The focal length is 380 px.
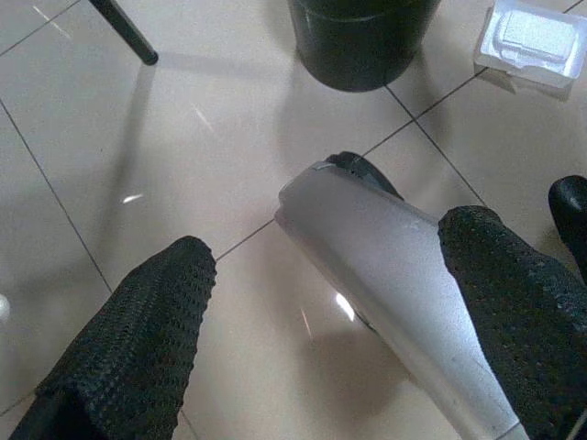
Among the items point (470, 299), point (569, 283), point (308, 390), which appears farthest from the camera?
point (308, 390)

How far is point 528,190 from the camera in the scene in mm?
577

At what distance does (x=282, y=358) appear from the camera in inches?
21.67

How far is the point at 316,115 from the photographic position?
0.62m

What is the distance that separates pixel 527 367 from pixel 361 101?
602mm

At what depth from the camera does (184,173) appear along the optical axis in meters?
0.63

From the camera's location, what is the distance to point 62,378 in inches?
2.19

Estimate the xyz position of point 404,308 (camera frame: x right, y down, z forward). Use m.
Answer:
(0.042, 0.035, 0.145)

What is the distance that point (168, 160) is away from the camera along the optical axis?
2.086 ft

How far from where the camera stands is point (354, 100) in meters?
0.62

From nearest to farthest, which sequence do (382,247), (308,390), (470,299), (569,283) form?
(569,283) → (470,299) → (382,247) → (308,390)

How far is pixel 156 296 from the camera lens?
68 millimetres

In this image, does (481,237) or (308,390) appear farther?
(308,390)

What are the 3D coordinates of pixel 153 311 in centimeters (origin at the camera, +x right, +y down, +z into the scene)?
(-2.5, 1.6, 6.6)

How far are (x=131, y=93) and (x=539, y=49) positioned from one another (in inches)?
26.58

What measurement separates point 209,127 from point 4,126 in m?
0.39

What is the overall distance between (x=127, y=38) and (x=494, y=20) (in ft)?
1.98

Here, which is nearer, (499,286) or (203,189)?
(499,286)

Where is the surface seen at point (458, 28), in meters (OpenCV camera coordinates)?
(0.269, -0.320, 0.620)

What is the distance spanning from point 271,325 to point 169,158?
330mm

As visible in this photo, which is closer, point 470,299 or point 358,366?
point 470,299

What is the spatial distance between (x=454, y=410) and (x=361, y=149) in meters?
0.52

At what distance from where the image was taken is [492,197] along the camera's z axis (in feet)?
1.90
